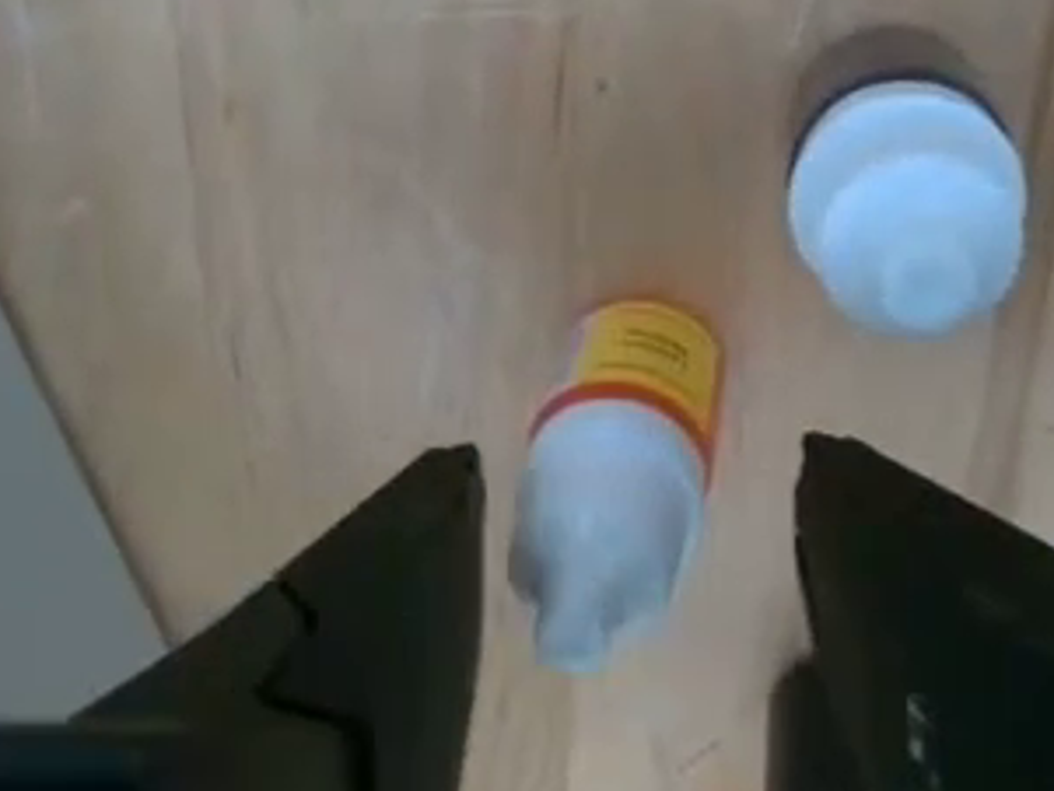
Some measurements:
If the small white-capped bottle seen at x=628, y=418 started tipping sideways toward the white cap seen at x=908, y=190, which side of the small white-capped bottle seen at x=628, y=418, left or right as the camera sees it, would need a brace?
right
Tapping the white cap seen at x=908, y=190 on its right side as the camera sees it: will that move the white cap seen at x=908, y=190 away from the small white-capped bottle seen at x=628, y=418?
no
